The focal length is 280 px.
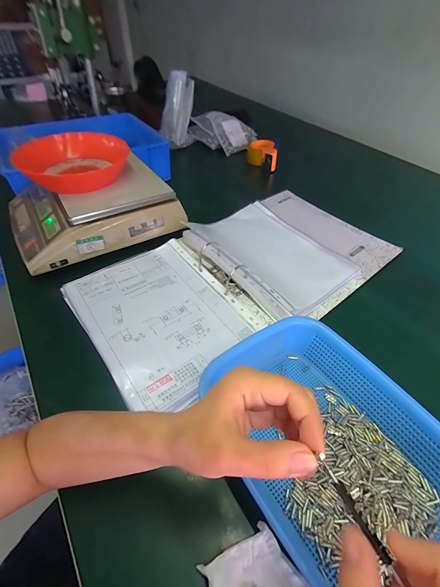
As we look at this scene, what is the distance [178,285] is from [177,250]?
0.088m

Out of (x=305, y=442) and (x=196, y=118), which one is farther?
(x=196, y=118)

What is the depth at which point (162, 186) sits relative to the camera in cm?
54.8

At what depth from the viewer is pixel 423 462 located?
12.78 inches

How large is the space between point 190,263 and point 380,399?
0.381 m

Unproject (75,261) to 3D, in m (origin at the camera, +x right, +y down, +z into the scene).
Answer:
(-0.267, -0.059, 0.514)

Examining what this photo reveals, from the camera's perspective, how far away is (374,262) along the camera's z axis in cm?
58.9

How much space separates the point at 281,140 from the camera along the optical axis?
45.56 inches

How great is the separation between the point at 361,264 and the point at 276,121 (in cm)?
84.4

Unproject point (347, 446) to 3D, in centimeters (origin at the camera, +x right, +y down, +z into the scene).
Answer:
(15.9, 19.1, 34.5)

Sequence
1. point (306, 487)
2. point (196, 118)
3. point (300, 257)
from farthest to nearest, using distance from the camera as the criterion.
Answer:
point (196, 118) → point (300, 257) → point (306, 487)

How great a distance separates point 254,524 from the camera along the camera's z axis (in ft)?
0.944

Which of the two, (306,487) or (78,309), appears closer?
(306,487)

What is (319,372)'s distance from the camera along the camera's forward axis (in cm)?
40.7

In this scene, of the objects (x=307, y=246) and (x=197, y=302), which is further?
(x=307, y=246)

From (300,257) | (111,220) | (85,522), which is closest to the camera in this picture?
(85,522)

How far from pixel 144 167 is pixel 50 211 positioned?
21.0cm

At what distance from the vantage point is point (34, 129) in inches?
26.60

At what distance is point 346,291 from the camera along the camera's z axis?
53.4cm

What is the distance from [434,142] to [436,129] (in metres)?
0.101

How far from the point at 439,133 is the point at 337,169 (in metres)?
1.047

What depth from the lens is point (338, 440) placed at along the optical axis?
351mm

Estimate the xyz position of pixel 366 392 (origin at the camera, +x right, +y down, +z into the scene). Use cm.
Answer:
(19.7, 13.4, 37.3)
